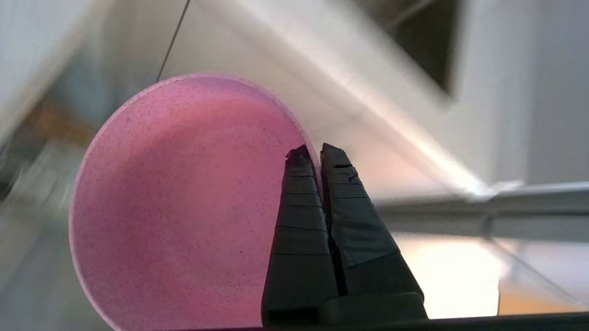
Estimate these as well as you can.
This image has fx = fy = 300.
i need the depth for the spot at (x=197, y=242)
Give it in centimeters. Answer in JSON. Answer: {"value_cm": 16.8}
The spot at (x=154, y=198) is it farther from camera than the spot at (x=239, y=41)? Answer in JSON. Answer: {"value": false}
From where this photo was taken, how far away is the spot at (x=81, y=196)? Give it in centimeters. Answer in JSON. Answer: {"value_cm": 14.4}
